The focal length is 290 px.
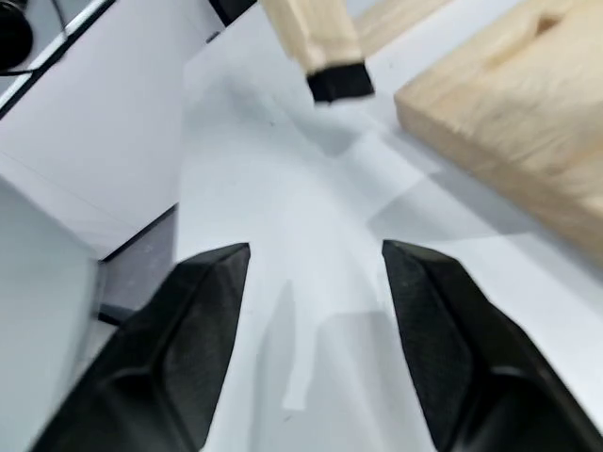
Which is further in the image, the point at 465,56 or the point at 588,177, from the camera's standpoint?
the point at 465,56

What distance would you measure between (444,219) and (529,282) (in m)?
0.039

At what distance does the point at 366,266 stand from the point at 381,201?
38 millimetres

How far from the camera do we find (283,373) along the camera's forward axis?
0.397ft

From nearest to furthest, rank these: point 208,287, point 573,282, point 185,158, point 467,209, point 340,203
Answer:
point 208,287 → point 573,282 → point 467,209 → point 340,203 → point 185,158

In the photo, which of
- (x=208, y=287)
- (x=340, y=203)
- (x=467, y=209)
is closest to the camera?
(x=208, y=287)

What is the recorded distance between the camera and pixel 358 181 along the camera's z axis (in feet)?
0.526

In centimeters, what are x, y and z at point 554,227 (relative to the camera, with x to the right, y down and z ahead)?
(8.7, -0.4, 9.9)

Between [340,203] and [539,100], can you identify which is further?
[340,203]

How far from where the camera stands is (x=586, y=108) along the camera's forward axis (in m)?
0.099

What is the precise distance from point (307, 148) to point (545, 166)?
13.8cm

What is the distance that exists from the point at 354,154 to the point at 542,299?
118 mm

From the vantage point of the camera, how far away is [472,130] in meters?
0.118

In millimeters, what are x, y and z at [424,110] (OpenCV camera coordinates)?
(56, -61, 135)

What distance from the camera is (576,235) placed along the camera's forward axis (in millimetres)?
92

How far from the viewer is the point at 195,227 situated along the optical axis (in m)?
0.224

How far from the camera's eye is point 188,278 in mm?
68

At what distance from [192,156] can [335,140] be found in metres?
0.182

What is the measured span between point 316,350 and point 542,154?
0.110 metres

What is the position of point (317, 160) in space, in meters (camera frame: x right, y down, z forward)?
(0.008, -0.052, 0.189)

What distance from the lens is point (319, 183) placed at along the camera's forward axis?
17.5 centimetres

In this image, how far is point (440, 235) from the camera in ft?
0.394
